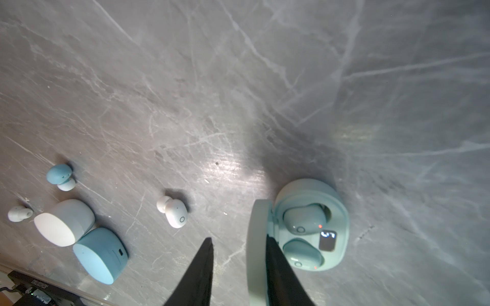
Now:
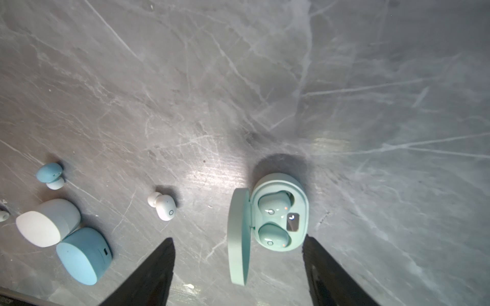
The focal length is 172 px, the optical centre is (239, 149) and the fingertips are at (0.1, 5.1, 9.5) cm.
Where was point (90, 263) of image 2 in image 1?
[105, 264]
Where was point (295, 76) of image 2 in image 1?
[336, 51]
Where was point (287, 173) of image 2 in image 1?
[319, 179]
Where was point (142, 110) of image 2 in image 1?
[143, 106]
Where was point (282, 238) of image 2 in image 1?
[313, 258]
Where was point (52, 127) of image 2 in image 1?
[57, 126]
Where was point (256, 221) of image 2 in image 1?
[280, 236]
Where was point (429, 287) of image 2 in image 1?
out of view
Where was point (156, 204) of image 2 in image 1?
[166, 210]
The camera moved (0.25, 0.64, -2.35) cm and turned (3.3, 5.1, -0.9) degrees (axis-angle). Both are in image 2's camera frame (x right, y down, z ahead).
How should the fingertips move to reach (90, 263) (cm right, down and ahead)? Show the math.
Match in image 1: (105, 264)
Lens distortion: small
With the camera's turn undone = (105, 264) rotated by (-3.3, -5.1, 0.9) degrees = (69, 287)
Parallax in y = 287 − 263 = 24 px
Pixels from centre = 287 − 149 = 138 px
Depth = (focal length × move down − pixels from centre × move ahead) ÷ parallax = (172 × 0.64 − 138 × (-2.35)) ÷ 24 = (110.08 − (-324.3)) ÷ 24 = 434.38 ÷ 24 = 18.1 cm
Right of the camera ≈ -15.7 cm
Down from the camera ≈ 11.2 cm
From the fingertips = (right, down, depth) − fingertips = (-15.7, 11.2, 18.1) − (0.1, 5.1, 9.5) = (-15.8, 6.1, 8.6) cm
Between the fingers? no
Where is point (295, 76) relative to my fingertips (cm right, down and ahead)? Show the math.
Match in image 1: (336, 51)
Lens distortion: small
With the camera's turn undone = (336, 51) rotated by (-3.3, -5.1, 0.9) degrees = (316, 69)
Parallax in x = 316 − 295 = 21 px
Pixels from centre = 316 − 239 = 77 px
Depth = (focal length × move right − pixels from centre × move ahead) ÷ parallax = (172 × 0.25 − 77 × (-2.35)) ÷ 21 = (43 − (-180.95)) ÷ 21 = 223.95 ÷ 21 = 10.7 cm
Right of the camera ≈ 3.5 cm
Down from the camera ≈ -4.2 cm
From the fingertips = (right, down, depth) − fingertips = (3.5, -4.2, 10.7) − (0.1, 5.1, 9.5) = (3.4, -9.3, 1.2) cm
Between the fingers? no
